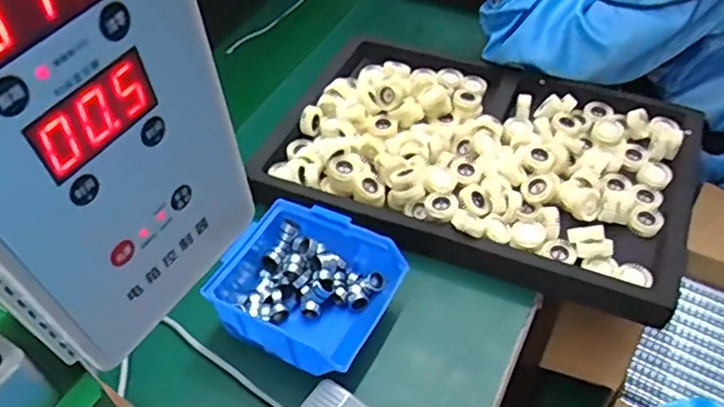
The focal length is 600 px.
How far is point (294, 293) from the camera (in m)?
0.49
